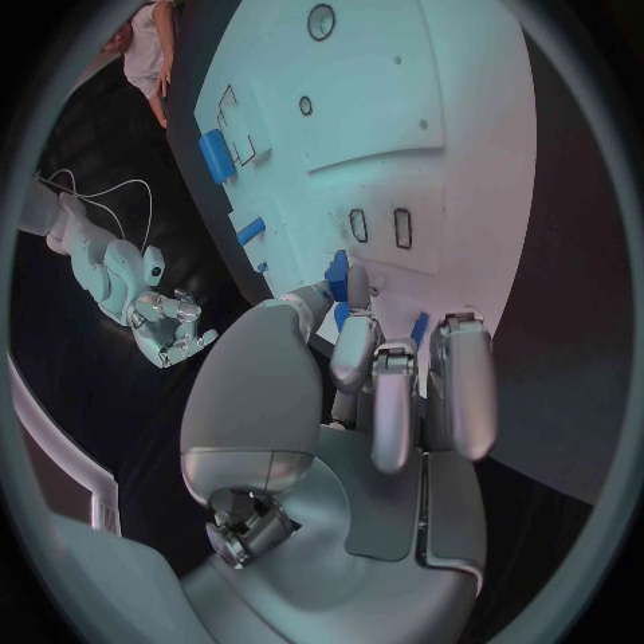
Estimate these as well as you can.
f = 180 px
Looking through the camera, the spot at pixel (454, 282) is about 11.0 centimeters away.
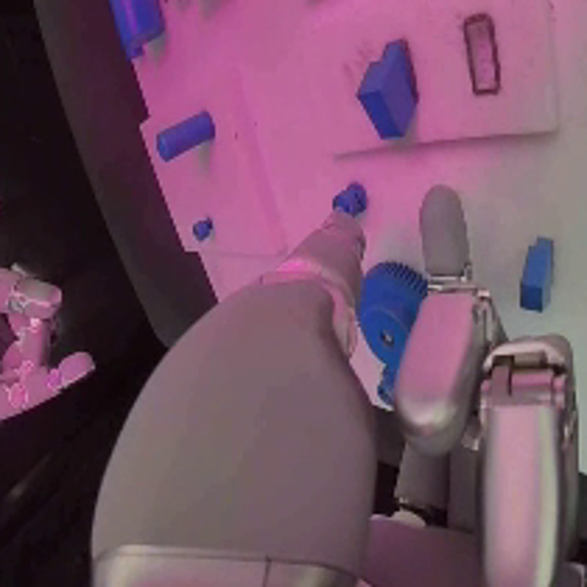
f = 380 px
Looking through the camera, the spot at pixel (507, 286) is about 15.7 centimeters away.
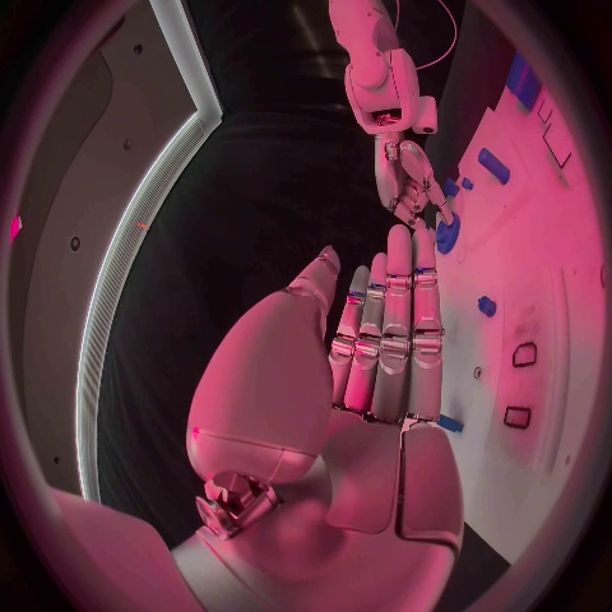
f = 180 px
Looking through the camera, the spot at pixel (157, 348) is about 67.3 centimeters away.
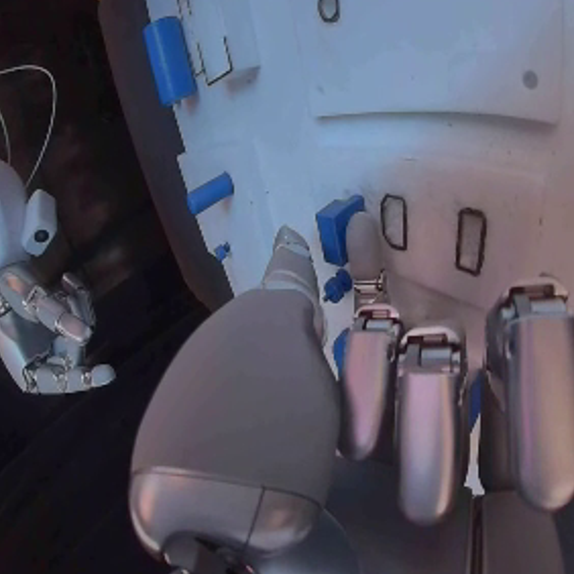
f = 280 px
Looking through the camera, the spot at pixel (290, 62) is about 13.7 centimeters away.
